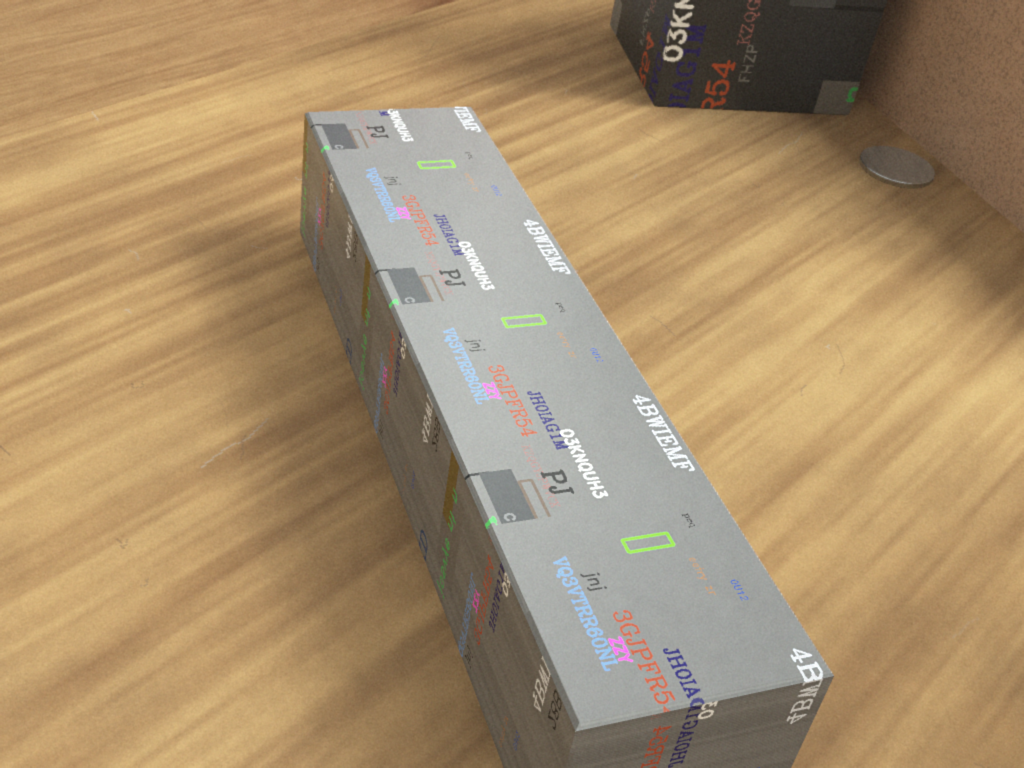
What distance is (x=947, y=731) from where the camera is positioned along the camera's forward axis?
0.25 meters

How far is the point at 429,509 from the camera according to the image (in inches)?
10.07

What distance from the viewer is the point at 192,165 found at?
0.37 m

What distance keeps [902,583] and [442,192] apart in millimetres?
139

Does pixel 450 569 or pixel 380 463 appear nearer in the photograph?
pixel 450 569

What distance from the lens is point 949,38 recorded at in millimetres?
431

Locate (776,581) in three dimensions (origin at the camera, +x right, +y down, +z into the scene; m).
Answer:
(0.057, 0.043, 0.274)

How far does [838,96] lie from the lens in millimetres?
456

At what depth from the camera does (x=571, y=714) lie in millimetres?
193

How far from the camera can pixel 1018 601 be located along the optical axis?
0.28 meters

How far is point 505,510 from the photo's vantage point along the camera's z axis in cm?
22.5

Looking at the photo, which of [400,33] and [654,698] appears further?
[400,33]

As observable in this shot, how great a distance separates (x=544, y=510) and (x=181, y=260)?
0.15 meters

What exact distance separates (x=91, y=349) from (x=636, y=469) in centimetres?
14.1

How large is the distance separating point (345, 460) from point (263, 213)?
0.10 metres

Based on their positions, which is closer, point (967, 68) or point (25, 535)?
point (25, 535)

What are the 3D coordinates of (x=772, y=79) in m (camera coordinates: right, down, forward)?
(0.092, -0.107, 0.446)
